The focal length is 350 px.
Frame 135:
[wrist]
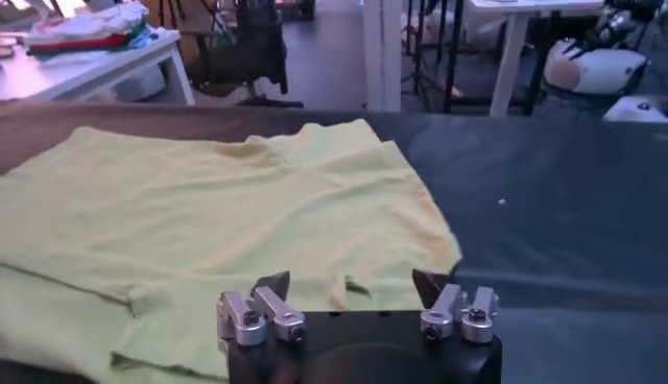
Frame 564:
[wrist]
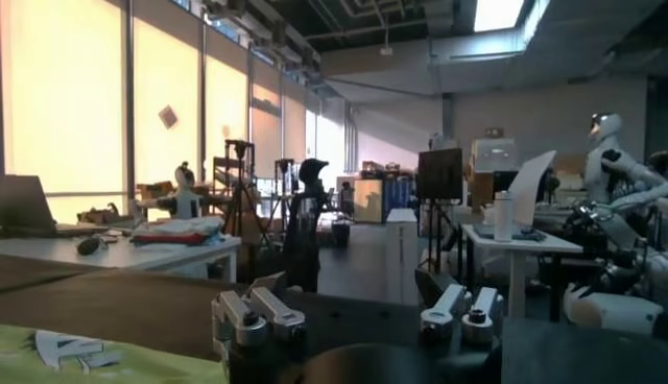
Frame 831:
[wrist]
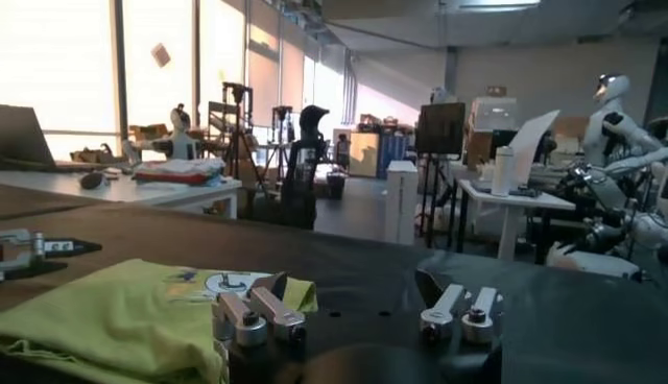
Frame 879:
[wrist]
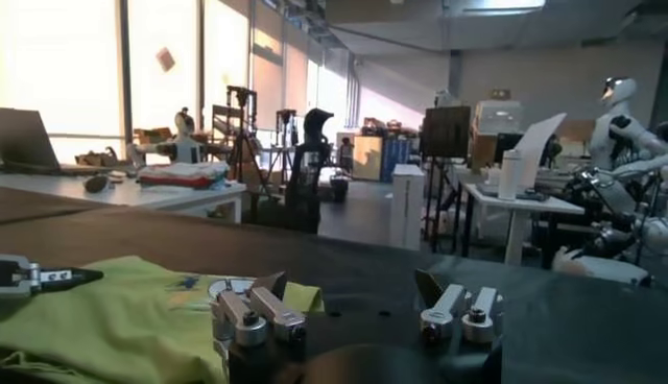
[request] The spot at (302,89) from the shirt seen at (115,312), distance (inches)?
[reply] 311.2 inches.
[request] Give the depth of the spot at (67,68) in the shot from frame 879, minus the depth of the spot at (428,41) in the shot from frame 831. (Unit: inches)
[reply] -154.2 inches.
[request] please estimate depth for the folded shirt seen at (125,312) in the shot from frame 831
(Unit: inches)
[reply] 14.2 inches.
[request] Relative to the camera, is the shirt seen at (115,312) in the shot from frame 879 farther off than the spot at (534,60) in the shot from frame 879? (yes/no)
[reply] No.
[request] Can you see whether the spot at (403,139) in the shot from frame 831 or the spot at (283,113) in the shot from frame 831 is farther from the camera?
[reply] The spot at (403,139) in the shot from frame 831.
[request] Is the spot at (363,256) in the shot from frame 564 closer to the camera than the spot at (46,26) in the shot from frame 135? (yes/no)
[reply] No.
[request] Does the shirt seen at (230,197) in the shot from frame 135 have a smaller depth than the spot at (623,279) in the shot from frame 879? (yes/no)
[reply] Yes.
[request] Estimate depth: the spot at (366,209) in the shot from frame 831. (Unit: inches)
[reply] 192.0 inches.
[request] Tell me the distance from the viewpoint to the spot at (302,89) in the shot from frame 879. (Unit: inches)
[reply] 307.0 inches.
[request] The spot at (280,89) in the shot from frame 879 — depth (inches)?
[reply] 276.9 inches.
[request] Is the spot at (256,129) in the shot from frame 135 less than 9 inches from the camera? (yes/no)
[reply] No.
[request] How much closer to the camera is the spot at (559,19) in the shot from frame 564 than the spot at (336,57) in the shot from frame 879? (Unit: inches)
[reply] 112.5 inches.
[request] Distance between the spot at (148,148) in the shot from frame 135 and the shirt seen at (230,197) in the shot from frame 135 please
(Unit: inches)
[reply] 7.8 inches.
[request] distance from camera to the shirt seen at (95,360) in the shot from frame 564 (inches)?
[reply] 16.5 inches.
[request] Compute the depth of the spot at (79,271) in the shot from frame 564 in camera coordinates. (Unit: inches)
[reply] 35.3 inches.
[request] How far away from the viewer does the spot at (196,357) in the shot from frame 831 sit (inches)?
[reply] 10.9 inches.
